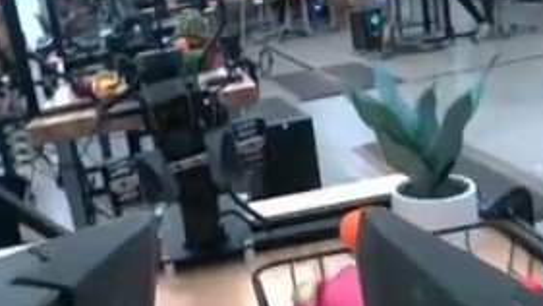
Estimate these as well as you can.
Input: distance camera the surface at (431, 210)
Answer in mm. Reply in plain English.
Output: The surface at (431, 210) is at a depth of 758 mm.
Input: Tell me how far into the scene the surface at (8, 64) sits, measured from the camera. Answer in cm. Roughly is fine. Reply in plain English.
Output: The surface at (8, 64) appears at a camera distance of 222 cm.
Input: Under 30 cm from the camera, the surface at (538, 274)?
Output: no
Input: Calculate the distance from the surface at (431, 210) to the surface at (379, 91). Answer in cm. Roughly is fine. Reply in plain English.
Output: The surface at (431, 210) and the surface at (379, 91) are 15 cm apart.
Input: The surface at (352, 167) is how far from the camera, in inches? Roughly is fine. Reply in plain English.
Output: The camera is separated from the surface at (352, 167) by 132 in.
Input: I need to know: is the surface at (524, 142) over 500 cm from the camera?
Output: no
